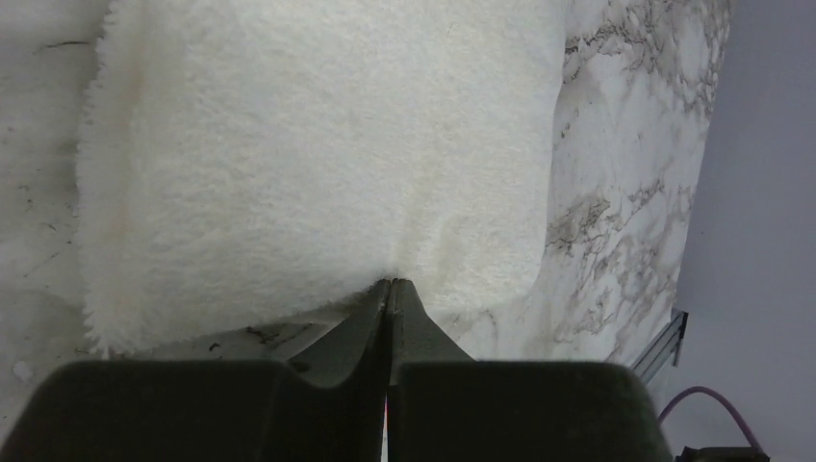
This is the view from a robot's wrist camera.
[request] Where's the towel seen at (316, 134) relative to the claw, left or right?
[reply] Left.
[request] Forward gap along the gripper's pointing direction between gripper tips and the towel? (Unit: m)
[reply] 0.014 m.
